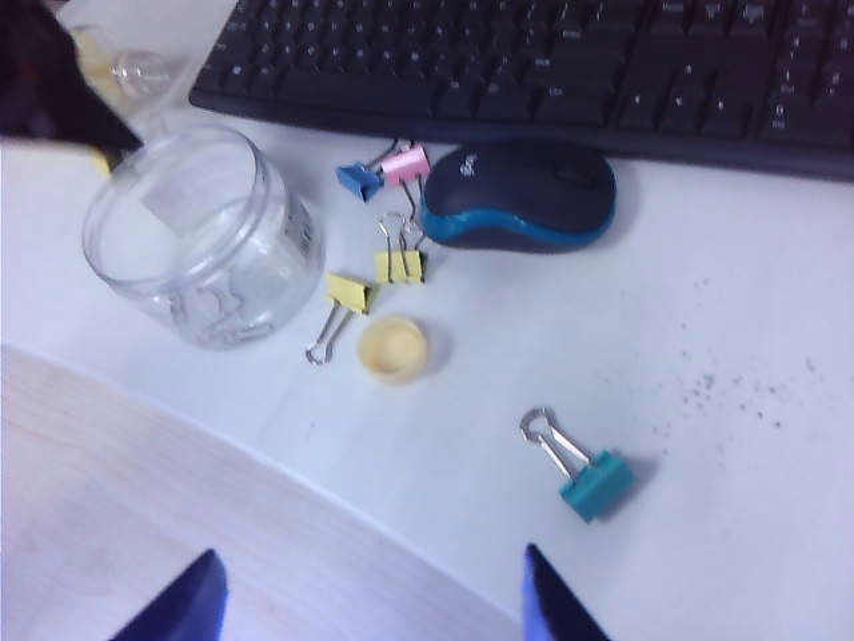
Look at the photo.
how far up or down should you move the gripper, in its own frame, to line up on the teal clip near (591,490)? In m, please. down 0.094 metres
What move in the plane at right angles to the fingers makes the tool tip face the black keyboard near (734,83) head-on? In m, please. right 0.146 metres / up 0.026 metres
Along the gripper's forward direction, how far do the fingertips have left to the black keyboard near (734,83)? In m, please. roughly 0.246 metres
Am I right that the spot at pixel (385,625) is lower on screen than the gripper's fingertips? yes
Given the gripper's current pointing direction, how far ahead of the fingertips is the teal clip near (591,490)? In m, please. roughly 0.101 metres
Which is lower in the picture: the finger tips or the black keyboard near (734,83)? the finger tips
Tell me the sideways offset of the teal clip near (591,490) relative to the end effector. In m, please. right 0.066 metres
